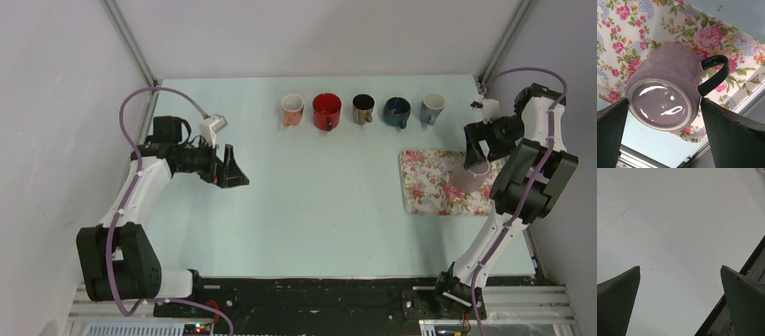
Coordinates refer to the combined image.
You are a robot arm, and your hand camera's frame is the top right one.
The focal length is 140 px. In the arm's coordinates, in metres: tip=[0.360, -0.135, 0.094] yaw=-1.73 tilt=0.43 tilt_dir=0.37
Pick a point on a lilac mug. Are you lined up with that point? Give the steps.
Lilac mug: at (664, 94)
Going straight down, the gripper lands at: (664, 100)
Error right in the picture ≈ 0.003 m
Error up in the picture ≈ 0.015 m
Picture right, in the arm's axes = (cos(yaw), sin(yaw)) = (cos(-1.73), sin(-1.73)) = (-0.159, -0.987)
Picture up, in the arm's axes = (-sin(yaw), cos(yaw)) = (0.987, -0.159)
Move = error right × picture right + error up × picture up = 0.003 × (-0.159, -0.987) + 0.015 × (0.987, -0.159) = (0.014, -0.005) m
New position = tip + move = (0.360, -0.135) + (0.014, -0.005) = (0.374, -0.140) m
Length of the move = √(0.014² + (-0.005)²) = 0.015 m
Lined up (within 0.02 m)? 0.015 < 0.02, so yes
